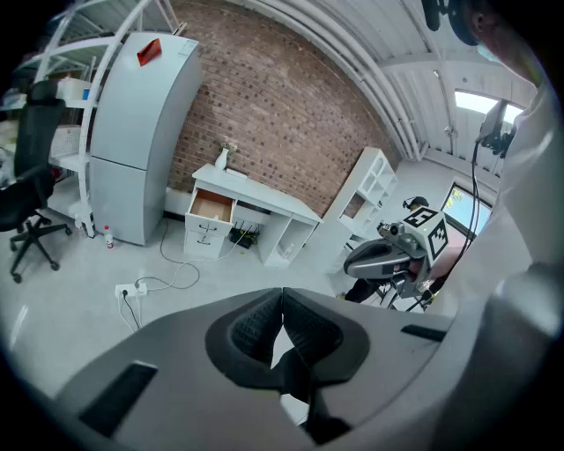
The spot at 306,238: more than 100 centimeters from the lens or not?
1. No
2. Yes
2.
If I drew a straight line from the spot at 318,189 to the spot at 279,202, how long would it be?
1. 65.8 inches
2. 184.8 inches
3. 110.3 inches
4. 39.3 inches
4.
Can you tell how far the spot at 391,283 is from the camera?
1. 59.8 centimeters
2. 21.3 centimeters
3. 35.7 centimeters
2.
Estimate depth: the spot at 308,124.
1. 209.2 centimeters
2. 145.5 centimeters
2.
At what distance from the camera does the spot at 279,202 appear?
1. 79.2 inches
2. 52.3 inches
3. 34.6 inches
2.
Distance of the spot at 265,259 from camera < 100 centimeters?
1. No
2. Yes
1.
